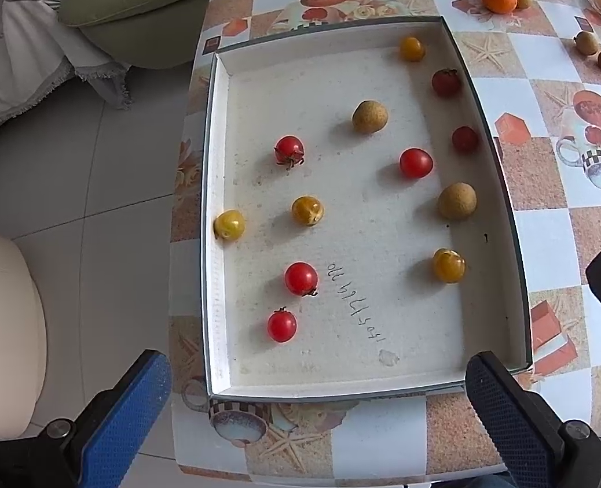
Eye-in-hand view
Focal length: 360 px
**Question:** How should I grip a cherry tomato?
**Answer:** Grip it gently around its sides so that the skin doesn't split.

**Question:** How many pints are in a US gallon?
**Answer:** There are 8 pints in a US gallon.

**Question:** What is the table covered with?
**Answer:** A checkered, patterned tablecloth

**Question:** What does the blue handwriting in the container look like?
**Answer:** The handwriting in the container is dark grey or black, not blue.

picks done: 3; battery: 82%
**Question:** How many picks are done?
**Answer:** 3 picks are done.

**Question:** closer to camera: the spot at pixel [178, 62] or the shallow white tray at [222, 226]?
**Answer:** The shallow white tray at [222, 226].

